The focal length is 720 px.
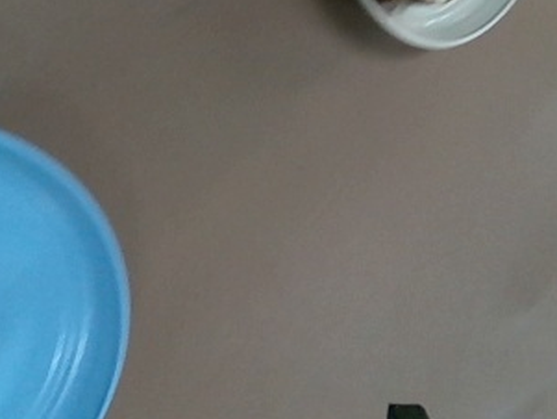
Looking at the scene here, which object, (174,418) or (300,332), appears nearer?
(174,418)

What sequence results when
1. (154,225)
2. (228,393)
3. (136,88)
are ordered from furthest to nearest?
(228,393)
(154,225)
(136,88)

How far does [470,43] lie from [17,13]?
306 mm

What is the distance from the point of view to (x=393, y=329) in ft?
1.647

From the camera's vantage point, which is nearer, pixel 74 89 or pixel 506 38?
pixel 74 89

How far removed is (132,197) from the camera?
1.100 ft

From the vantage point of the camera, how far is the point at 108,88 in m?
0.310

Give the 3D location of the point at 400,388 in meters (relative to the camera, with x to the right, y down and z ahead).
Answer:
(0.085, 0.126, 0.529)

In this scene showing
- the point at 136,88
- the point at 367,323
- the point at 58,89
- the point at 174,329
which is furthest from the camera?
the point at 367,323

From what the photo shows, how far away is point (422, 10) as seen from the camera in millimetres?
418

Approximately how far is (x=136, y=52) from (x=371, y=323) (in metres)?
0.255

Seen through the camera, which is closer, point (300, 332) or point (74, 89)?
point (74, 89)

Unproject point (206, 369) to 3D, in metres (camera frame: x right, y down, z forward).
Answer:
(-0.040, 0.087, 0.398)

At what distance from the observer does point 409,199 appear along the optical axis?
476 millimetres

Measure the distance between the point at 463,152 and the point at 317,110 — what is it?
14.6 centimetres

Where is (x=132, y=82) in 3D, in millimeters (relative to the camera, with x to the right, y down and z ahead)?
(-66, -57, 318)

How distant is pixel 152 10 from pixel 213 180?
93 millimetres

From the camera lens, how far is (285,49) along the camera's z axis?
37.2 centimetres

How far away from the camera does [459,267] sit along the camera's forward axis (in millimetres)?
536

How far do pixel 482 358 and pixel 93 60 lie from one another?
419 mm

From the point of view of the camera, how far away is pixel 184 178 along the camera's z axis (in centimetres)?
35.2

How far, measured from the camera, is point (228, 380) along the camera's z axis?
16.19 inches

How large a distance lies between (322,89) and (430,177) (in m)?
0.122
